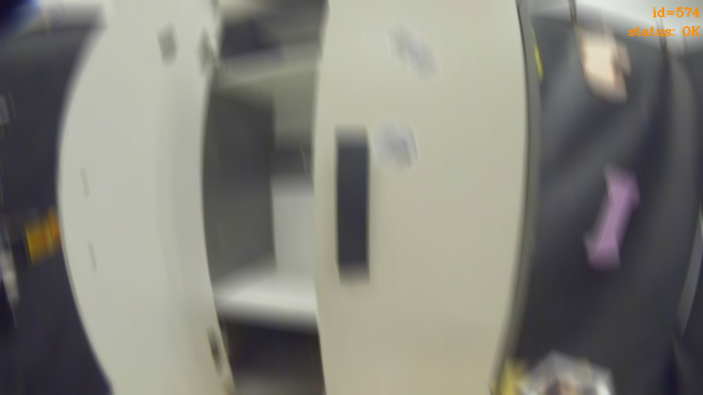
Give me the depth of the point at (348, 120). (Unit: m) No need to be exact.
0.35 metres.
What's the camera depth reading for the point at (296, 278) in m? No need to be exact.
0.65 metres.
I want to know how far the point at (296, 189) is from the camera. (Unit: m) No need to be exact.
0.77 metres.
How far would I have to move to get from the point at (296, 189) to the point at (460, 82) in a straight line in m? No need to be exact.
0.50 metres.
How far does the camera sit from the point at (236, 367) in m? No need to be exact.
0.57 metres.
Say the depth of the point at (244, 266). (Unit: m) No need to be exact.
0.65 metres.
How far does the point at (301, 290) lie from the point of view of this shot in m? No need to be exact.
0.59 metres.
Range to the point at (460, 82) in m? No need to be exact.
0.37 metres.
